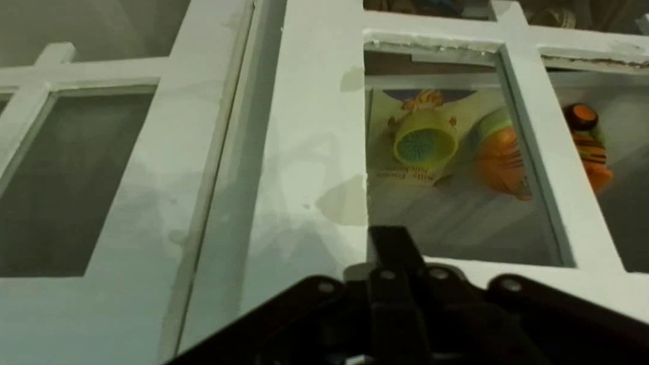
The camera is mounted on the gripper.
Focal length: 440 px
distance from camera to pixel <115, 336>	23.5cm.
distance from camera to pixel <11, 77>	39.7cm.
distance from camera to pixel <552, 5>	56.5cm.
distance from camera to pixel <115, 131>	36.4cm.
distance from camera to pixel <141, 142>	32.4cm.
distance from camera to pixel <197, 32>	40.5cm.
